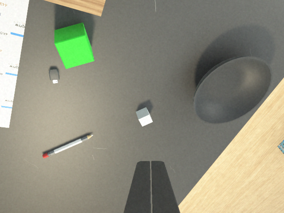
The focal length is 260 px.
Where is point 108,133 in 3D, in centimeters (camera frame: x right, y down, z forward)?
(-7.2, 5.7, 54.0)

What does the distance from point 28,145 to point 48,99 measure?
12.5cm

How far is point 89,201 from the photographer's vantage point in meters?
0.694

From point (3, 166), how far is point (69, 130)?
0.535ft

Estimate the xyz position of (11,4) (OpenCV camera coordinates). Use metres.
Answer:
(-0.172, -0.135, 0.336)

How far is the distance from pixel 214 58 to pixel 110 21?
209 mm

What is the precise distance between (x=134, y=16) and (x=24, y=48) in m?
0.171

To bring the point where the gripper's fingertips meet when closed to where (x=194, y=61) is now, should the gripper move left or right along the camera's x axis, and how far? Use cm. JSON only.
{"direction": "right", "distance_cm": 9.1}

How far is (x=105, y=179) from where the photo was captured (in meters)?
0.647

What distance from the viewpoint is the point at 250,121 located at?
79.99 inches

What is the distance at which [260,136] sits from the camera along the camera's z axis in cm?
221.1

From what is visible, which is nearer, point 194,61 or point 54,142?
point 194,61

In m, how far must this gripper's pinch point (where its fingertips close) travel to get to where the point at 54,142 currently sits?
0.425

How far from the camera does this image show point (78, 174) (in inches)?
23.82

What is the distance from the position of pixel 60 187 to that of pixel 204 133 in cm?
37.4

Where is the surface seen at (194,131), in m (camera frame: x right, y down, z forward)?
(0.123, 0.061, 0.609)

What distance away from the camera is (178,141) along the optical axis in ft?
2.029

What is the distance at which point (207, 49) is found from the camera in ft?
1.517

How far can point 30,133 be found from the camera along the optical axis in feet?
1.599

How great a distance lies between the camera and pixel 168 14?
40.0 centimetres

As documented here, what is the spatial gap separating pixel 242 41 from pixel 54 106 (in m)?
0.362
